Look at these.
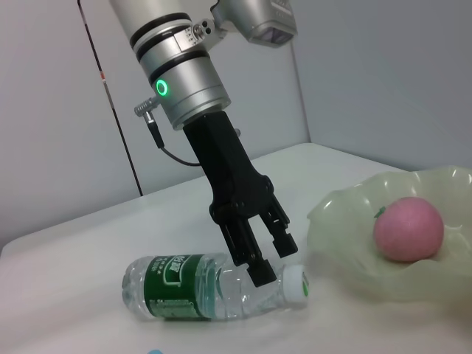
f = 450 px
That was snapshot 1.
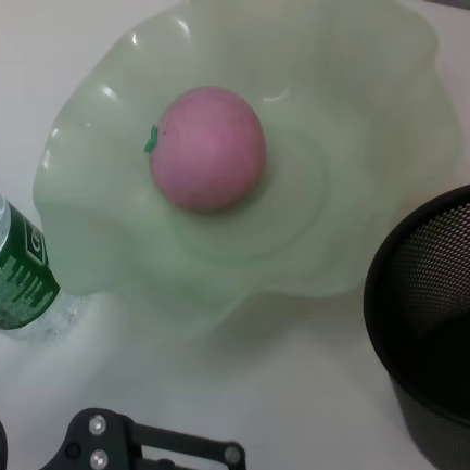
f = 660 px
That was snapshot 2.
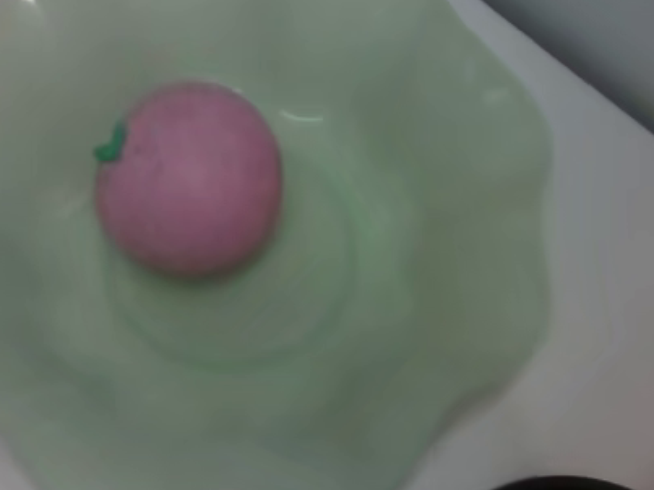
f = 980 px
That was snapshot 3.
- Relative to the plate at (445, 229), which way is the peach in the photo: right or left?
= left
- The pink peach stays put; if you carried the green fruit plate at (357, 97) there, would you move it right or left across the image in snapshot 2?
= left
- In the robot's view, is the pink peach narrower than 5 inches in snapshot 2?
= yes
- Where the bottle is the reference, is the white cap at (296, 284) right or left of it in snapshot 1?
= right
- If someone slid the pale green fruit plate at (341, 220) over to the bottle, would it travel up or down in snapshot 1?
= down
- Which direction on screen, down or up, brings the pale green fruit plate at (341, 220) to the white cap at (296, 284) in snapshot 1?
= down
